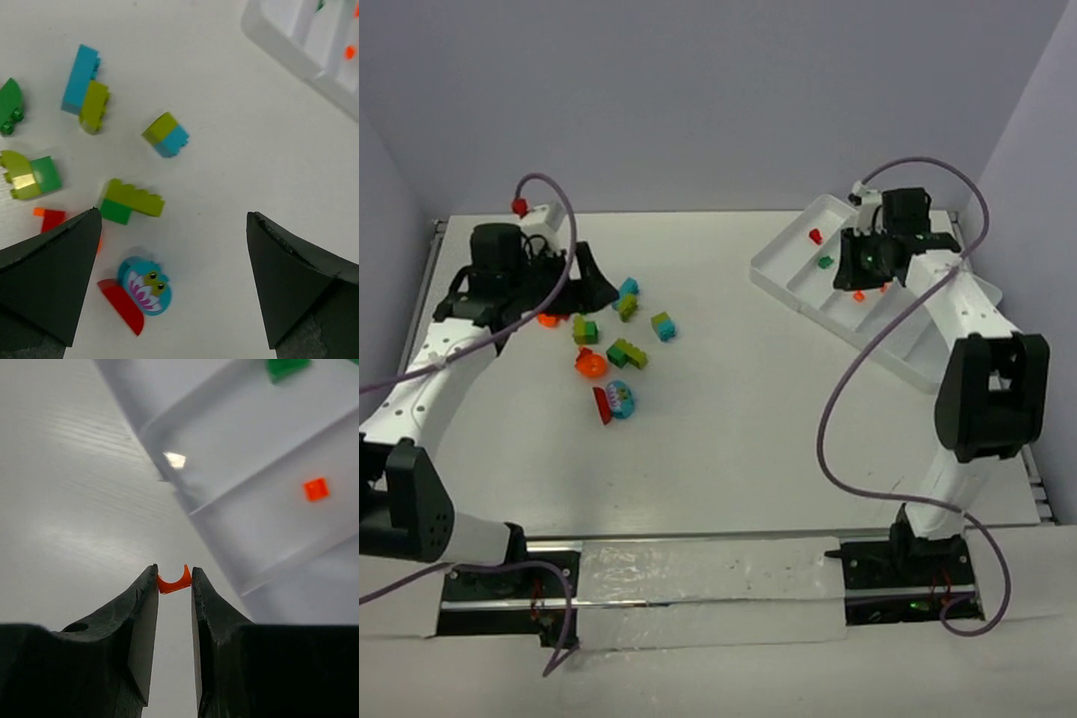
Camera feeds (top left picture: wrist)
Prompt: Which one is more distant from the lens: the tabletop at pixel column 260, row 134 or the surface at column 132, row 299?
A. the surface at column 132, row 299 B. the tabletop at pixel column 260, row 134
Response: B

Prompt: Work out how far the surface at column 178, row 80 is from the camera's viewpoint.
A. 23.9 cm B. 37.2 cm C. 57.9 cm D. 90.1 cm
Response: B

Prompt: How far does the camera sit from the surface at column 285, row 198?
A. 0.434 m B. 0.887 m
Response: A

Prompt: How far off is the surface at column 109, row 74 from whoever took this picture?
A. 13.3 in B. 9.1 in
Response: A

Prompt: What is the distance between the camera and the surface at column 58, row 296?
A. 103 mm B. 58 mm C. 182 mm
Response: A

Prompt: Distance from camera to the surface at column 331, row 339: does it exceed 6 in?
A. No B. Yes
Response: A

